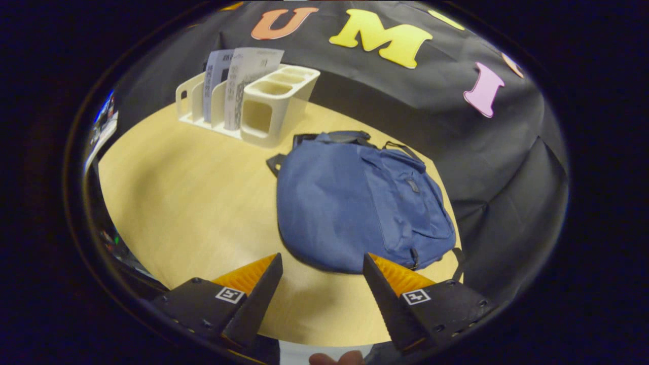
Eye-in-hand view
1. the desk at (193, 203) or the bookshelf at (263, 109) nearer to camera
The desk.
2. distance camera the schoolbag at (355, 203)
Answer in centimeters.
~26.4 centimeters.
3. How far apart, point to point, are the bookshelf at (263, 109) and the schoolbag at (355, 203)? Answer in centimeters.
~29.1 centimeters.
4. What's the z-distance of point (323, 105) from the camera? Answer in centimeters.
~64.1 centimeters.
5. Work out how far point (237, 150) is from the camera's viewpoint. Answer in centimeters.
~33.9 centimeters.
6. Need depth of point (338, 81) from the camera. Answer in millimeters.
~523 millimeters.
